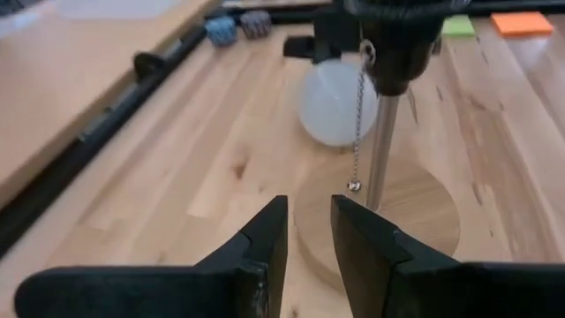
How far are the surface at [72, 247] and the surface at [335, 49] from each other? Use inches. About 14.7 in apart.
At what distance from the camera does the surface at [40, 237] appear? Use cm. About 30.7 cm.
